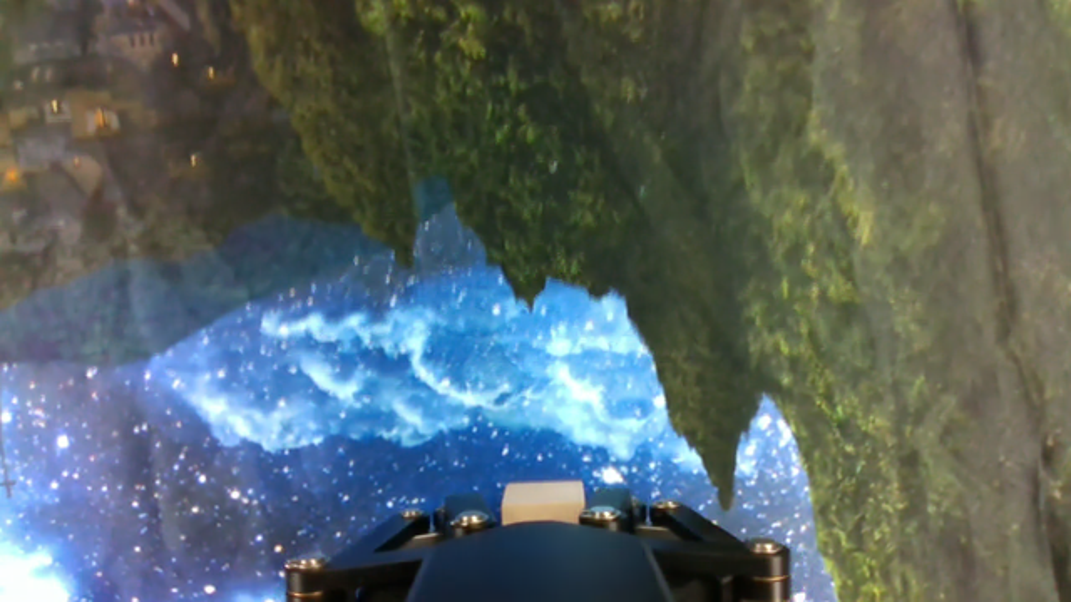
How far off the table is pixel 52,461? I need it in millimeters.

0

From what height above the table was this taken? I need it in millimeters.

290

